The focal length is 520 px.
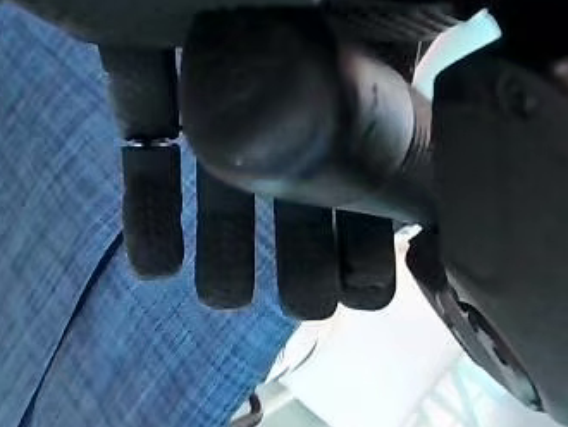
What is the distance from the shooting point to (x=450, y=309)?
0.084m

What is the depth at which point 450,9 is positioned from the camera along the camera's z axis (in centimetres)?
6.7

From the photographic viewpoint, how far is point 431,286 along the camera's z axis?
3.55 inches

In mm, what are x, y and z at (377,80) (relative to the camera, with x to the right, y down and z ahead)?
(13, -18, 72)

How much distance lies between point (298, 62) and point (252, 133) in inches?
0.40

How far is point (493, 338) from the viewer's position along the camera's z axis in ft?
0.251

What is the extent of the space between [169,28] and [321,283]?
0.272 ft

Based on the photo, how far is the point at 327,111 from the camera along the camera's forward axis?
0.208 feet

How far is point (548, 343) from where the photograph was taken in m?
0.065

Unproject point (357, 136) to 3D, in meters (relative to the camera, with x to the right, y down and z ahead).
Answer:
(0.009, -0.010, 0.068)

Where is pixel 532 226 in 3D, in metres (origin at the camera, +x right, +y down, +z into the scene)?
(0.029, 0.002, 0.060)

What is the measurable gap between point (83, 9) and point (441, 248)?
0.059 metres

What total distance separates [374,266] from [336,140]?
7.6 centimetres

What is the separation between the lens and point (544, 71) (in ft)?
0.172

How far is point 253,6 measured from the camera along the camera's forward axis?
0.062 m

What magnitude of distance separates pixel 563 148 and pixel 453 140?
1.5 centimetres

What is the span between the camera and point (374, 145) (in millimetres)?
72
